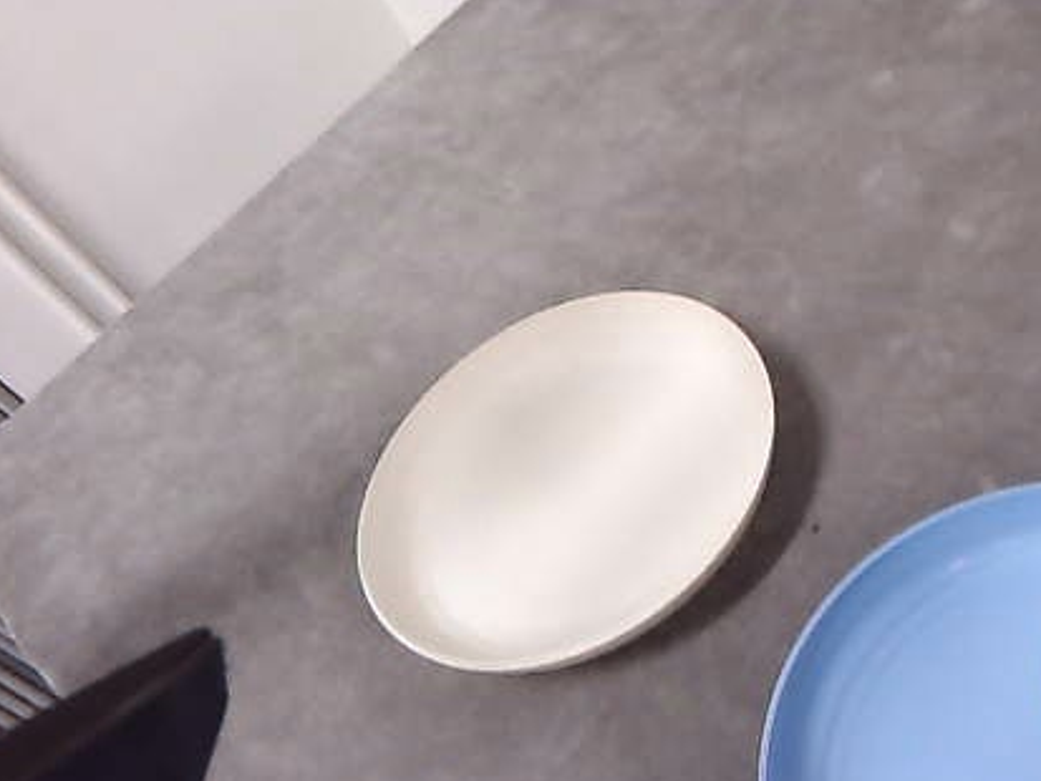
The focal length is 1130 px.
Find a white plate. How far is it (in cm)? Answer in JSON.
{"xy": [573, 477], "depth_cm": 50.7}
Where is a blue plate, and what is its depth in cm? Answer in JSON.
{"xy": [951, 746], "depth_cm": 36.7}
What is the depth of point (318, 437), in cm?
61.4
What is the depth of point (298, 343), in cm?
67.7
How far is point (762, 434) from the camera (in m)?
0.471
